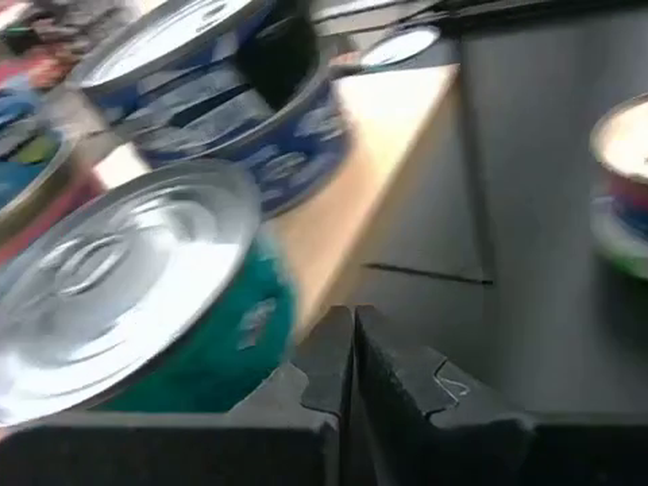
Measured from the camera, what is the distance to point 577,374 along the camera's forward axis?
22.6 cm

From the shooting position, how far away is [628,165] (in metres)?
0.215

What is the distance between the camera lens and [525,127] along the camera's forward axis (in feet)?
1.247

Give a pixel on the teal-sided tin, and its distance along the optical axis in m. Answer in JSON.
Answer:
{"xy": [134, 304], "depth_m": 0.102}

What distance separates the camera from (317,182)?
0.509 ft

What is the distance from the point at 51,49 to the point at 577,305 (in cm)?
321.3

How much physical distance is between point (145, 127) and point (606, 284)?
0.841ft

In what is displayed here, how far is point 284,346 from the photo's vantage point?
0.375ft

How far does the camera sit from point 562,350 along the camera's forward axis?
0.777ft

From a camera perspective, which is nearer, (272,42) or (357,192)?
(272,42)

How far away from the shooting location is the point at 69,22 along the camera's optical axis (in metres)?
2.646

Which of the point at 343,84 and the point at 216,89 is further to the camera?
the point at 343,84

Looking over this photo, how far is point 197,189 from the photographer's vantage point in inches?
4.92

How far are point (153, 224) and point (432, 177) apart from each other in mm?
297

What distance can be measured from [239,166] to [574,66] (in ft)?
1.330

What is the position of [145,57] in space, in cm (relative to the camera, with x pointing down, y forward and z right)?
(-5.7, 13.3, -5.5)

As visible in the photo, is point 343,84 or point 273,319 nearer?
point 273,319

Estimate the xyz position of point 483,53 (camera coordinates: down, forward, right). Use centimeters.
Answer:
(-21.4, 49.7, 18.0)
